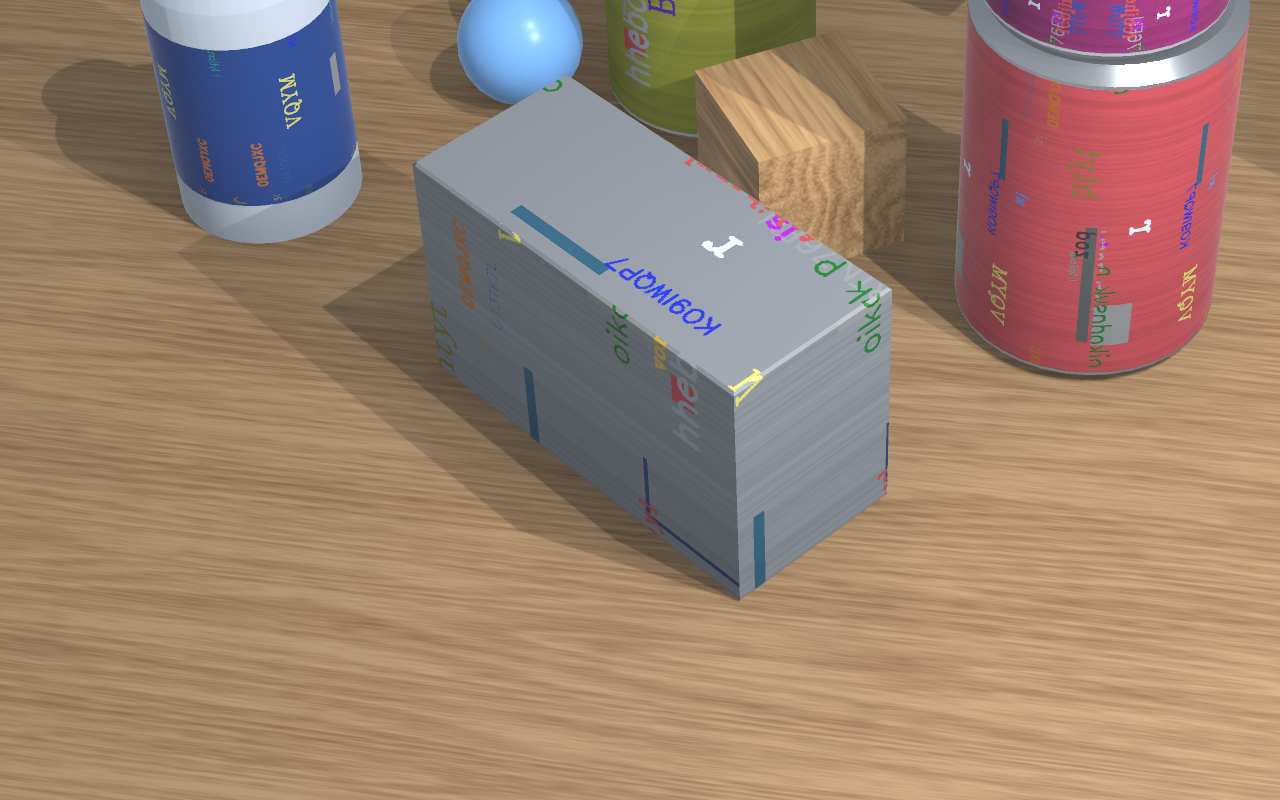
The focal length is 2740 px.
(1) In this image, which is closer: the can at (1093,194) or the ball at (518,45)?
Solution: The can.
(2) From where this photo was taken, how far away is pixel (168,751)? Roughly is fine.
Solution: Roughly 70 cm from the viewpoint.
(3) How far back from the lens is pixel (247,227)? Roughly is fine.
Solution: Pixel (247,227) sits about 83 cm away.
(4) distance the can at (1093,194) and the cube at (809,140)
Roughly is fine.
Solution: Close to 9 cm.
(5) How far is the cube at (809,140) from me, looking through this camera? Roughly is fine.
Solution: The depth is 78 cm.
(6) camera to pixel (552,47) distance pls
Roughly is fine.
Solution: Roughly 85 cm from the viewpoint.
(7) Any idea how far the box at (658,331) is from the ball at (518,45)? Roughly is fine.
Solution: The distance is about 19 cm.
